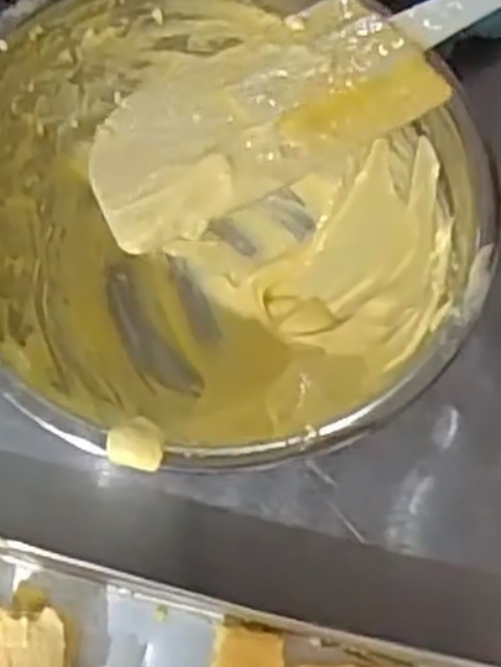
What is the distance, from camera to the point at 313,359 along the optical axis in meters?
0.383

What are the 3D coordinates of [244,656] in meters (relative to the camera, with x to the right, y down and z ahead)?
(-0.003, 0.112, 0.352)

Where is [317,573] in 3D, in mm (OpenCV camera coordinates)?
(26, 96, 405)

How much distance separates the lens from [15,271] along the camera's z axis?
386 mm

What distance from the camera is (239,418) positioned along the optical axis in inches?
14.84

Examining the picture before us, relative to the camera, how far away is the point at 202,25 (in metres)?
0.377

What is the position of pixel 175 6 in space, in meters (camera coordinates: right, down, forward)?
(-0.030, -0.129, 0.368)

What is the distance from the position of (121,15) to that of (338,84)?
6.64 inches

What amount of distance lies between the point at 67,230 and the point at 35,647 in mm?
168

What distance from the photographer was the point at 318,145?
22.0cm

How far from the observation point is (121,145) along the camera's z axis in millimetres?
223

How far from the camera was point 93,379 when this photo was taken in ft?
1.269

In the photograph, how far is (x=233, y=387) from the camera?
39.8cm

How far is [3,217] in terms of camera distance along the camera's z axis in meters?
0.379
